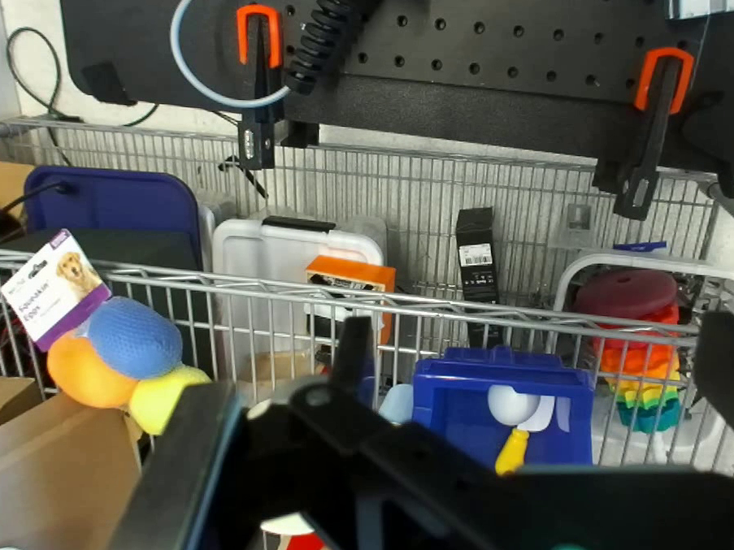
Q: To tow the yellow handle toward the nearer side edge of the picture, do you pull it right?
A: Yes
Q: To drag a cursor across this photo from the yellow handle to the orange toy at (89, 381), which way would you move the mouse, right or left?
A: Left
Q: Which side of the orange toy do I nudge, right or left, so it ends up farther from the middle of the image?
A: Right
